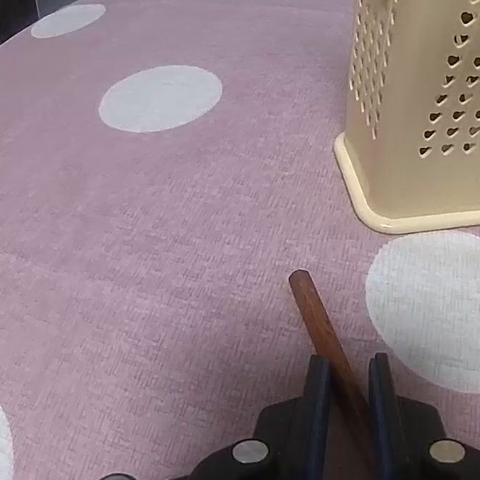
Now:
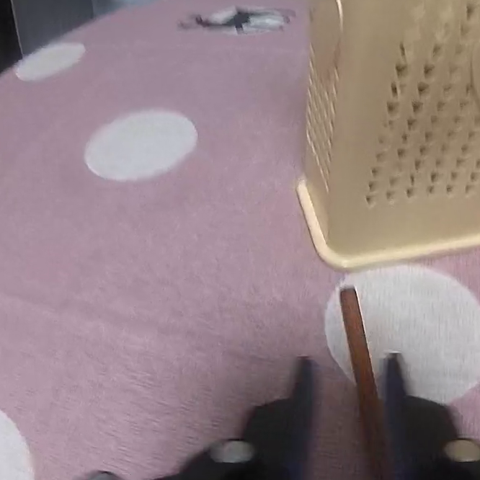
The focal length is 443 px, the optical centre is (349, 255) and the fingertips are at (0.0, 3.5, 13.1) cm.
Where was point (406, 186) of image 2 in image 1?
[464, 139]
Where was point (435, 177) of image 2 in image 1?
out of view
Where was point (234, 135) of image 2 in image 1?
[264, 89]
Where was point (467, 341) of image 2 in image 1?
out of view
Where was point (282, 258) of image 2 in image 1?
[317, 217]
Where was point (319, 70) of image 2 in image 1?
[372, 3]
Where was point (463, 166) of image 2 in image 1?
out of view
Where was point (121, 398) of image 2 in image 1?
[120, 370]
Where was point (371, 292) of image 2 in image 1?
[419, 258]
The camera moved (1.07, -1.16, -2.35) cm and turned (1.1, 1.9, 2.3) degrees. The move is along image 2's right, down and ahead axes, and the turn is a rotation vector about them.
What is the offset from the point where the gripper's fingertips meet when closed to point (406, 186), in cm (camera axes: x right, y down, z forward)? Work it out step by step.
Same point in image 1: (464, 139)
Lens distortion: too large to triangulate
Depth ≈ 16.6 cm
Right of the camera = (x - centre x) * depth / focal length = (406 - 349) * 16.6 / 443 = 2.1 cm
Down from the camera = (y - centre y) * depth / focal length = (186 - 255) * 16.6 / 443 = -2.6 cm
From the fingertips = (right, down, depth) - fingertips = (2.1, -2.6, 16.6) - (0.0, 3.5, 13.1) = (2.1, -6.1, 3.5) cm
Is that point where the fingertips would close? no
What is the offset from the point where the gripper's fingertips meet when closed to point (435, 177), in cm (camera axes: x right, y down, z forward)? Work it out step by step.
Same point in image 1: out of view, so can't triangulate
Depth ≈ 17.0 cm
Right of the camera = (x - centre x) * depth / focal length = (435 - 349) * 17.0 / 443 = 3.3 cm
Down from the camera = (y - centre y) * depth / focal length = (177 - 255) * 17.0 / 443 = -3.0 cm
From the fingertips = (right, down, depth) - fingertips = (3.3, -3.0, 17.0) - (0.0, 3.5, 13.1) = (3.3, -6.5, 3.9) cm
Is that point where the fingertips would close? no
